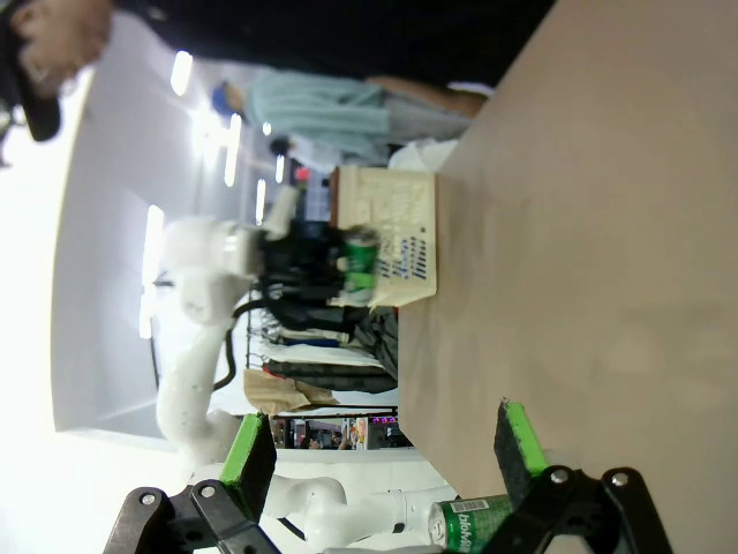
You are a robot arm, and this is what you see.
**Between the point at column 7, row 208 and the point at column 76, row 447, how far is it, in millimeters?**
Approximately 1283 millimeters

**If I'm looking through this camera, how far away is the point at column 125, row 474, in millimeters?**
Approximately 1620 millimeters

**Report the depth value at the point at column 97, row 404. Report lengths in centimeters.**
Approximately 220.1 centimeters

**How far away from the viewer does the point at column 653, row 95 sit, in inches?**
Approximately 9.5 inches

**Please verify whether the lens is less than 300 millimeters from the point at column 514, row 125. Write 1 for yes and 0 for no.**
0

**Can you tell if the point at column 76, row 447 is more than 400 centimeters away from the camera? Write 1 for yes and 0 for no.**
0

